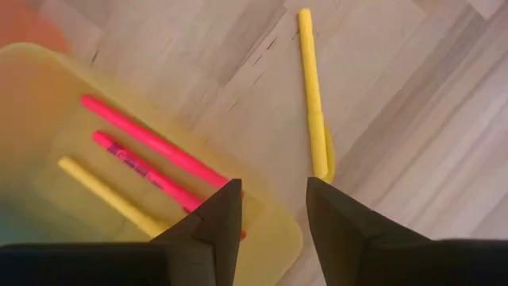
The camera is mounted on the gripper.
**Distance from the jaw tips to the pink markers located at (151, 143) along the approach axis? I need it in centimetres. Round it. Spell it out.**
eight centimetres

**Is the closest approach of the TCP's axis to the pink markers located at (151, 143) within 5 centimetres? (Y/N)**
N

